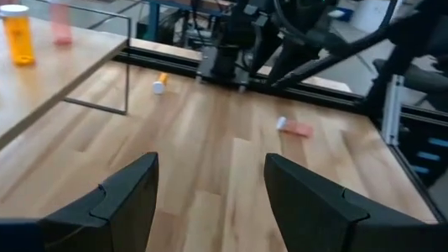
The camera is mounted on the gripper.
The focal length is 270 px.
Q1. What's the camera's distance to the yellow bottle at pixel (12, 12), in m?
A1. 0.278 meters.

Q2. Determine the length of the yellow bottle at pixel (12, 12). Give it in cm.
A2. 6.3 centimeters.

